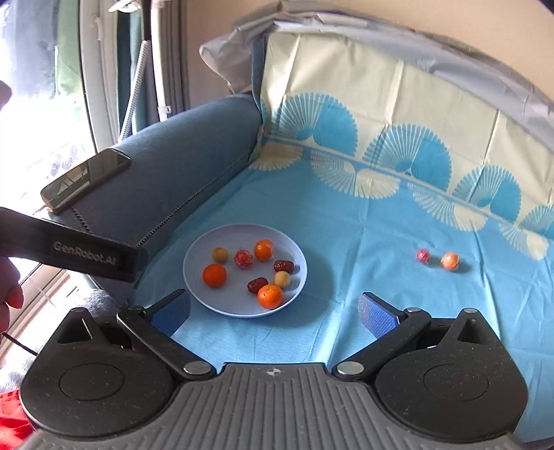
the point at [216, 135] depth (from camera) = 58 cm
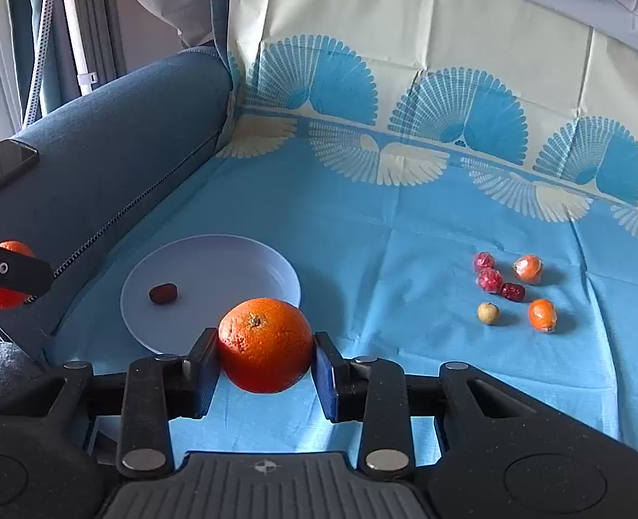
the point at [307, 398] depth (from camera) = 38 cm
